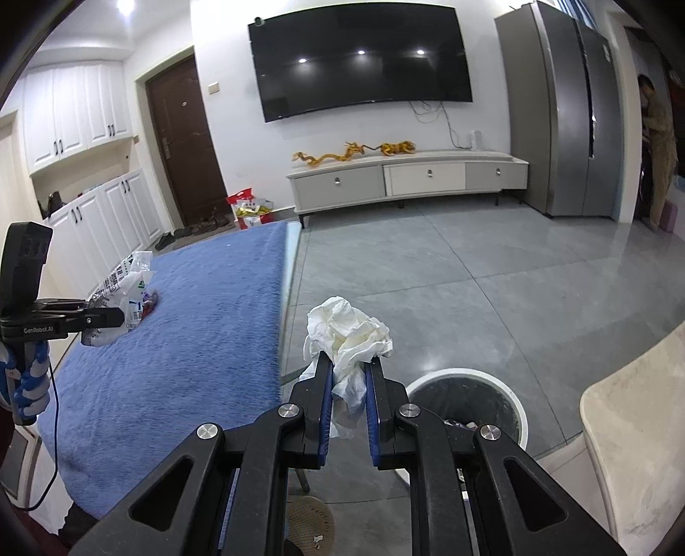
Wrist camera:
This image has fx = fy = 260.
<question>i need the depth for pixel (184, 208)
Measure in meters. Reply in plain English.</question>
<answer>I'd estimate 2.60m.</answer>
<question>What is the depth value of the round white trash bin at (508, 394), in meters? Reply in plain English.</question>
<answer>0.38m from the camera.</answer>
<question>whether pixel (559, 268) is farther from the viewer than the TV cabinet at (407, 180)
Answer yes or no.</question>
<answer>no</answer>
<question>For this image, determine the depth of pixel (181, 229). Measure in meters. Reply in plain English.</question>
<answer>It's 2.42m away.</answer>
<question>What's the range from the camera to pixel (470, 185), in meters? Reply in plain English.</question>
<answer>Maybe 1.67m.</answer>
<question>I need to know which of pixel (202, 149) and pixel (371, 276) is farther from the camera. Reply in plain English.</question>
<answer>Pixel (202, 149) is the farther one.</answer>
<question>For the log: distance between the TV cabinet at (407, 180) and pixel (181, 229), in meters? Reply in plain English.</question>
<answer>approx 2.35m</answer>
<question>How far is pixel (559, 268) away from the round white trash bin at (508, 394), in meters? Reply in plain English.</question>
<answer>Just about 1.06m.</answer>
